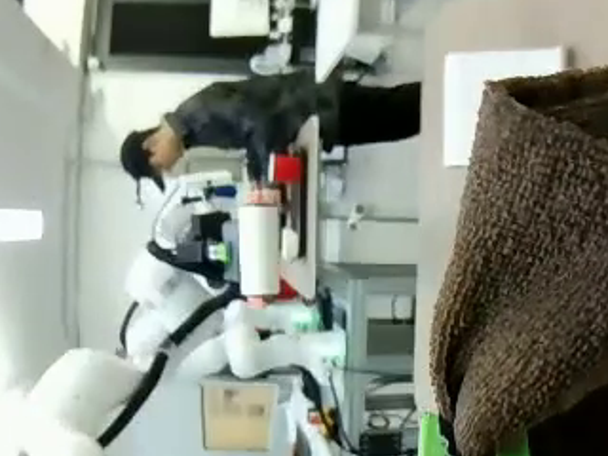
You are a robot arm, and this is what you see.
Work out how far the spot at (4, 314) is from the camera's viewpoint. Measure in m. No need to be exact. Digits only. 3.7
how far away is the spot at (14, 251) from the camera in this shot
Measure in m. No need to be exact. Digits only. 3.9
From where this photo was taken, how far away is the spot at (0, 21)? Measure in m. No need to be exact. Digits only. 3.7
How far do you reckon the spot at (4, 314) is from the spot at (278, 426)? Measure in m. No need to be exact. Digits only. 1.8
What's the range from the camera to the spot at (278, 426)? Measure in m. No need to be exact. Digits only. 3.1
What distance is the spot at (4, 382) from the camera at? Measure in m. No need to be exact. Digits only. 3.7
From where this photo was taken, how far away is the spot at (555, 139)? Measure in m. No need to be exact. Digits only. 0.1
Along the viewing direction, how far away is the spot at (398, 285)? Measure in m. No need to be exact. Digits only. 2.5
